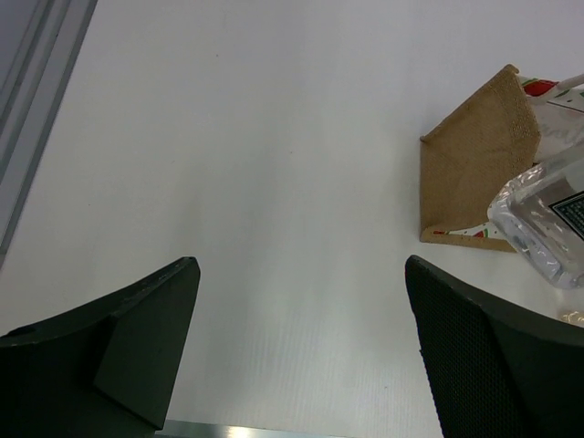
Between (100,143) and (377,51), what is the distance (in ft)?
1.221

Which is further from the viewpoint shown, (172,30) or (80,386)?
(172,30)

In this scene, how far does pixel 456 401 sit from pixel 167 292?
9.3 cm

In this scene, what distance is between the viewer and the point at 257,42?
46.2 centimetres

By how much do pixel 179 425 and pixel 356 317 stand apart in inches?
8.17

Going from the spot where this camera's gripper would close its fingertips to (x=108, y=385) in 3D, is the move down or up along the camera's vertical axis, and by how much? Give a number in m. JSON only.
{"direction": "down", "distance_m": 0.019}

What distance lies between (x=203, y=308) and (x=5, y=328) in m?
0.187

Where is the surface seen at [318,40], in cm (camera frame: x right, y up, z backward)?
(2.9, 24.1, -47.6)

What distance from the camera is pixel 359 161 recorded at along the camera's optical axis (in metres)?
0.439

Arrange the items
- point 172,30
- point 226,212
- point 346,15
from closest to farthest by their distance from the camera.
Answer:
point 226,212, point 172,30, point 346,15

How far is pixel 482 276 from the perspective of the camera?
1.398 ft

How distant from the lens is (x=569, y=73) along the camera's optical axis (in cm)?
52.7

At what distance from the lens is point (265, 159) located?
1.384 ft

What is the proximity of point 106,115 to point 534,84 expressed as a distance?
0.444m

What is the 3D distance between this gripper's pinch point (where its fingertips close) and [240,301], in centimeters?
24.6

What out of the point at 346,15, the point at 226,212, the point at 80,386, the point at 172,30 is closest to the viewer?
the point at 80,386

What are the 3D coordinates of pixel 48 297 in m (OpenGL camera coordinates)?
(-0.248, -0.077, -0.353)

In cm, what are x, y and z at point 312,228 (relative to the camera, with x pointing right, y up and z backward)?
(1.8, -1.0, -40.9)

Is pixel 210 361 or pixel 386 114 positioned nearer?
pixel 210 361

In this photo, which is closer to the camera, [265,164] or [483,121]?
[483,121]

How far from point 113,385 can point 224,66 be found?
433mm

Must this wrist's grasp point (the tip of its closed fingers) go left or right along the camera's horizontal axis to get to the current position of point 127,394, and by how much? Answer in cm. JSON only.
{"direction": "left", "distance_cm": 4.5}

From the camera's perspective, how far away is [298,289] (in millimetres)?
389

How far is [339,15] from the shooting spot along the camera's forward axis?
49.2 cm

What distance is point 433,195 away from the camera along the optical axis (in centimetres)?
41.5

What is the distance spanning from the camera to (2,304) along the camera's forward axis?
1.135ft

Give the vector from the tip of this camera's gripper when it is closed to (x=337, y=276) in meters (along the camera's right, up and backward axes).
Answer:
(0.044, -0.045, -0.250)
